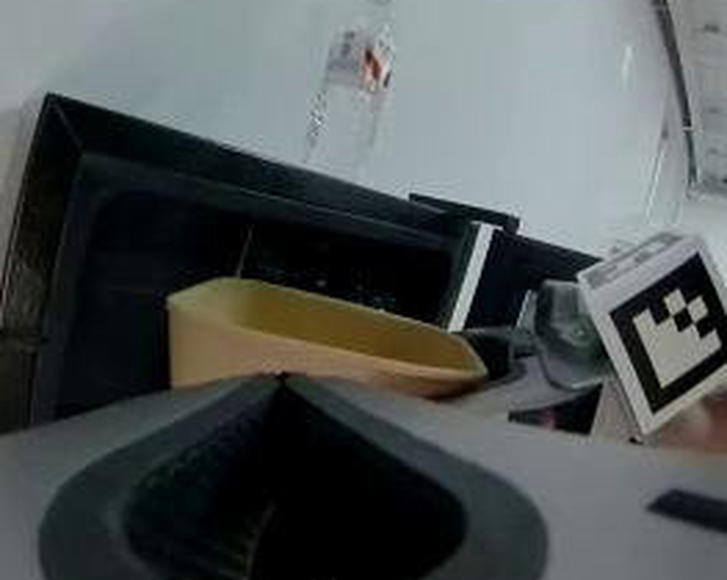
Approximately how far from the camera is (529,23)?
40.54 inches

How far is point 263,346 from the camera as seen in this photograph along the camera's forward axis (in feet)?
0.620

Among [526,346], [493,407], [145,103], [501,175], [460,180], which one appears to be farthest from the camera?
[501,175]

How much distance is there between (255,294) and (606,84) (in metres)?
2.005

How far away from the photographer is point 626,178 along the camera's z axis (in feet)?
7.565

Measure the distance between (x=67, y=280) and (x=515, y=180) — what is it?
4.178ft

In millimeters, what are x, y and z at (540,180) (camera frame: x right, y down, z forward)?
(610, -344, 1381)

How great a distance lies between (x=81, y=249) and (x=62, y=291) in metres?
0.022

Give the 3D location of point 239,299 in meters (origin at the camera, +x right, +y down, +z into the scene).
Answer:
(-0.087, 0.009, 0.293)

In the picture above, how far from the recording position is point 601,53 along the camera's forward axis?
4.995ft

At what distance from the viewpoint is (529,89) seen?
1.133m

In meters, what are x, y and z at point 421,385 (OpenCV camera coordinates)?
(0.028, 0.045, 0.206)

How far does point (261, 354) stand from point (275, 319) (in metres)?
0.115

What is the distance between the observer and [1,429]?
0.163 metres

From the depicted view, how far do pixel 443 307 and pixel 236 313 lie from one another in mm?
198

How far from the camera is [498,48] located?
95.6 centimetres

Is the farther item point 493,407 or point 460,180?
point 460,180

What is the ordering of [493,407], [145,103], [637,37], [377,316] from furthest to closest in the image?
1. [637,37]
2. [145,103]
3. [377,316]
4. [493,407]

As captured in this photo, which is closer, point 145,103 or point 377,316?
point 377,316

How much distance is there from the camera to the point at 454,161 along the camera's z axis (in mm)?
973

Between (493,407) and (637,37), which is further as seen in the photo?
(637,37)

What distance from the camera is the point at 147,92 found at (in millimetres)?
436

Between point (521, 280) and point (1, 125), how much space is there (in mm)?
561
